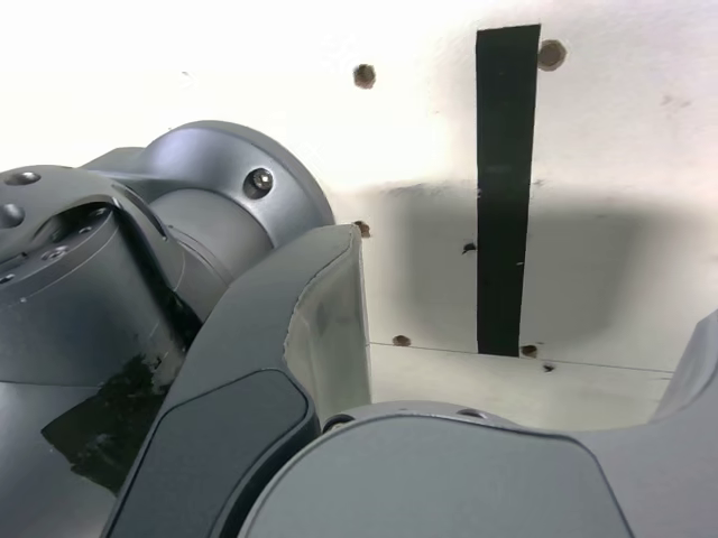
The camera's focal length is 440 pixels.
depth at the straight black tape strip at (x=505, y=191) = 17.4 centimeters
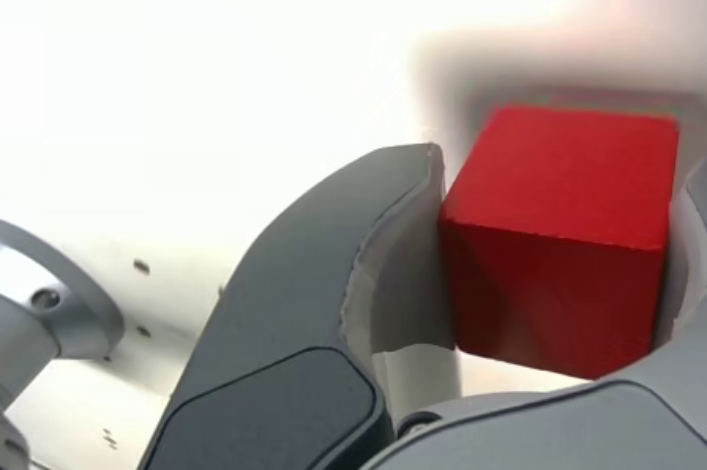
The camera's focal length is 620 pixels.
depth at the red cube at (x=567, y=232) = 10.0 centimeters
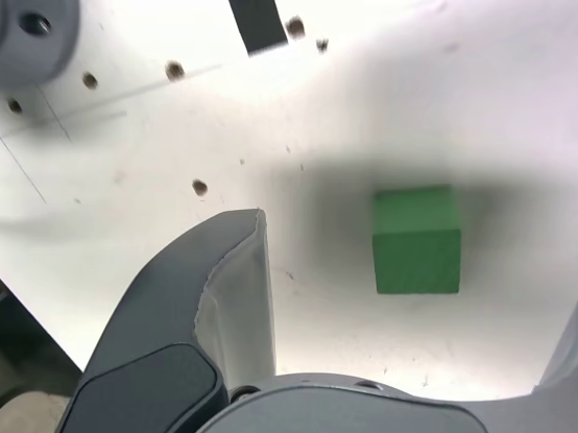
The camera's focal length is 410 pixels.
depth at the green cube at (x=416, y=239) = 18.0 centimeters
